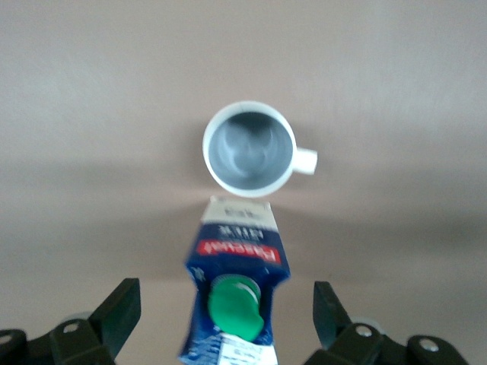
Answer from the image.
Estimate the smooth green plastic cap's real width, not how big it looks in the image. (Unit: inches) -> Approx. 1.2 inches.
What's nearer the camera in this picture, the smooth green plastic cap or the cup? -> The smooth green plastic cap.
